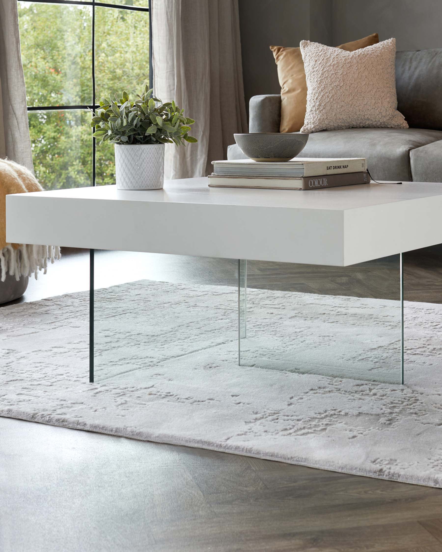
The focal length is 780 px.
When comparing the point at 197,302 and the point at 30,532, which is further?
the point at 197,302

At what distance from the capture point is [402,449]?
142 cm

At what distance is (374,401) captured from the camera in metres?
1.70

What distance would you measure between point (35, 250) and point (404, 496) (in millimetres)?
1818

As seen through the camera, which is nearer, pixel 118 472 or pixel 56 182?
pixel 118 472

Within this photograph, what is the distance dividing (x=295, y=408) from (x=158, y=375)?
0.39 m

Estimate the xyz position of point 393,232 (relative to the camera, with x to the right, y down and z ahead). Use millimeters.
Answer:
(324, -82, 1472)

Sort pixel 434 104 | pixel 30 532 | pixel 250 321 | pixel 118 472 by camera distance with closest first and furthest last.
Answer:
pixel 30 532 < pixel 118 472 < pixel 250 321 < pixel 434 104

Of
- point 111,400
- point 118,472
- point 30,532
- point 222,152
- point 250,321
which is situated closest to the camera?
point 30,532

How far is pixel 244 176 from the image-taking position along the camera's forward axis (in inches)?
70.7

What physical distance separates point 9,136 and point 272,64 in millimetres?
2116

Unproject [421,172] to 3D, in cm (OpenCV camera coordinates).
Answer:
(83, -43, 323)

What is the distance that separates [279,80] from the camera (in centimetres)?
411

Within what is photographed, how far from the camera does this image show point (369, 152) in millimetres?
3393

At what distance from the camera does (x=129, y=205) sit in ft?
5.19

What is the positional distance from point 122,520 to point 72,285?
6.57ft

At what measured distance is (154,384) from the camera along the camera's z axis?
72.1 inches

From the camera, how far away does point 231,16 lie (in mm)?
4965

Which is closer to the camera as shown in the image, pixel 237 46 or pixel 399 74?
pixel 399 74

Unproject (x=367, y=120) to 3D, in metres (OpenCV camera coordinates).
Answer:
(0.70, -0.75, 3.77)

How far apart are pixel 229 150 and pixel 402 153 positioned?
0.94 m

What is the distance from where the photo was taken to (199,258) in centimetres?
203

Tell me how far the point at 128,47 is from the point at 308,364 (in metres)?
3.55
